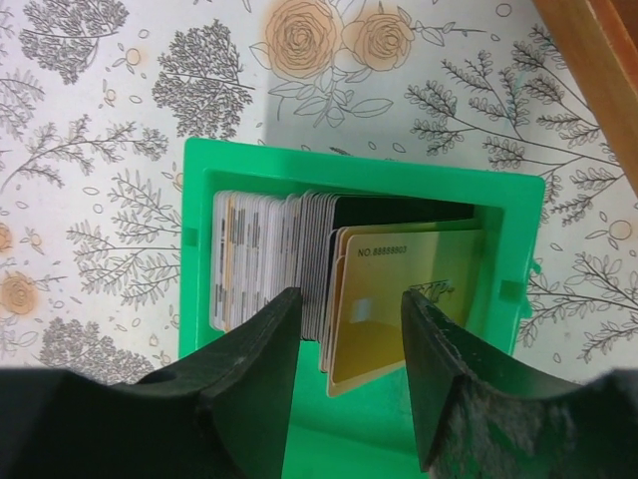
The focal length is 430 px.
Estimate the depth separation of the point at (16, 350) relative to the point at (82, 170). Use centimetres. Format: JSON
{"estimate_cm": 4}
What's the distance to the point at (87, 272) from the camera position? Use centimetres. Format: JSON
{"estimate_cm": 28}
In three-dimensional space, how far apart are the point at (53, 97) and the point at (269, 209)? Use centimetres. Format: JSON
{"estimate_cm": 20}
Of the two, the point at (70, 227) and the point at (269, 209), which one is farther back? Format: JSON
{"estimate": "point at (70, 227)"}
